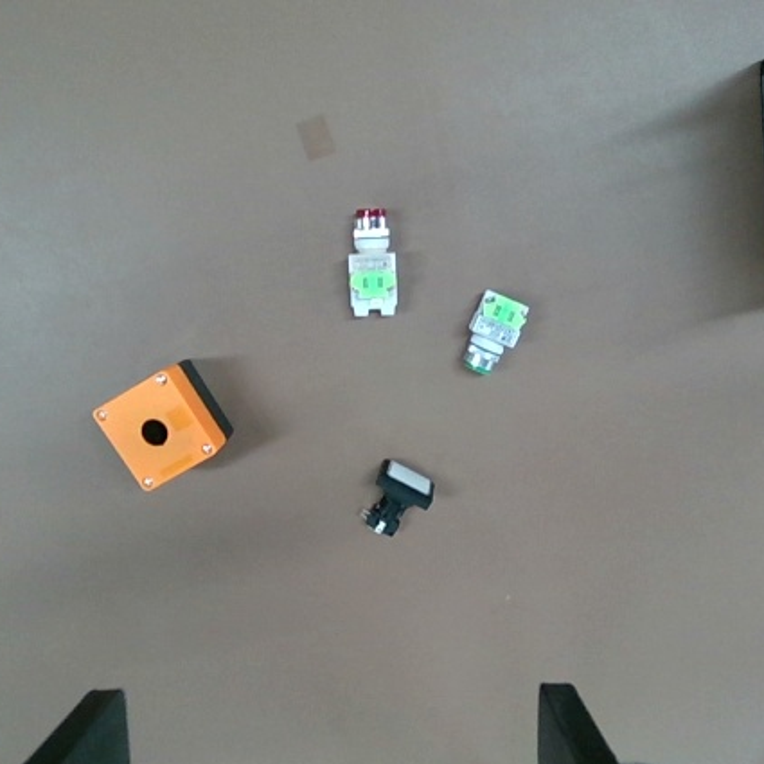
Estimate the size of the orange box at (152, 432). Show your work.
Physical span ≈ 8.8 cm
Endpoints: (118, 453), (213, 397)
Apparent span = √((213 - 118)² + (453 - 397)²) = 110 px
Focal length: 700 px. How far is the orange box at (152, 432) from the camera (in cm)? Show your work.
Distance from the camera = focal length × physical span / apparent span = 700 × 8.8 / 110 = 56.0 cm
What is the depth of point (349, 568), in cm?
64.5
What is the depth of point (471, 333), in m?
0.584
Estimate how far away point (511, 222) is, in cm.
56.1
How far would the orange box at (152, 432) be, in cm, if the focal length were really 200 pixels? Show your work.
Distance from the camera = focal length × physical span / apparent span = 200 × 8.8 / 110 = 16.0 cm
